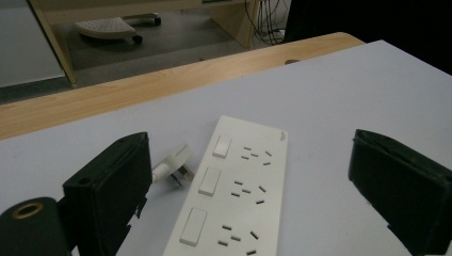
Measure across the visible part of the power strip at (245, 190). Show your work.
Real span ~ 8.5 cm
Edges: (191, 185), (282, 194)
Span in the image = sqrt((282 - 191)**2 + (194 - 185)**2) = 91 px
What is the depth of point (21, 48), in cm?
103.4
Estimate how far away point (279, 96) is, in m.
0.360
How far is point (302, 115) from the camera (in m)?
0.334
